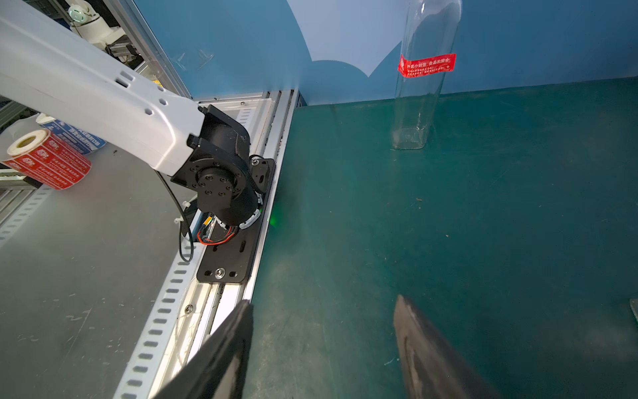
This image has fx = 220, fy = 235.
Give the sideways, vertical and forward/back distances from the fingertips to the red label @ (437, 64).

right 143 mm / up 90 mm / forward 249 mm

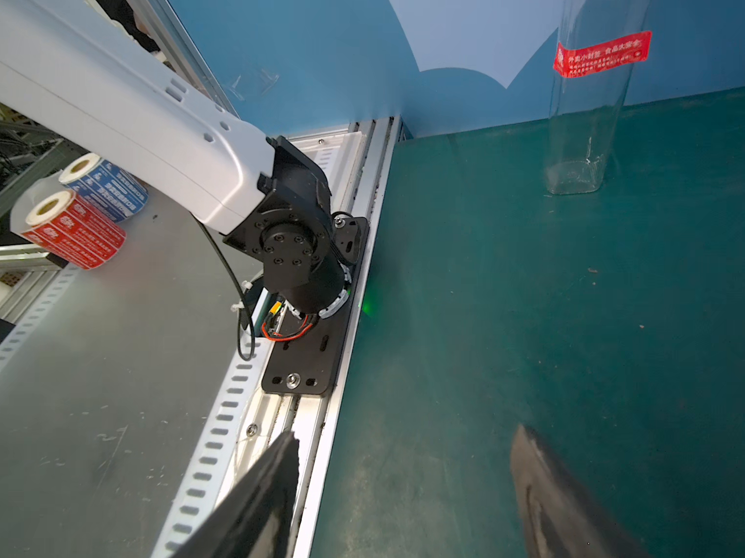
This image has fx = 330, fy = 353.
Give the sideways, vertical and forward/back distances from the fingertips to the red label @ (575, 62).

right 141 mm / up 106 mm / forward 246 mm

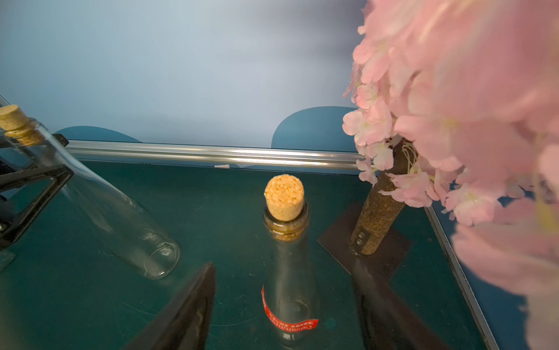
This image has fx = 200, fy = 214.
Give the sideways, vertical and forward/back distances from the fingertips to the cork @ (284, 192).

right 2 mm / up 28 mm / forward 25 mm

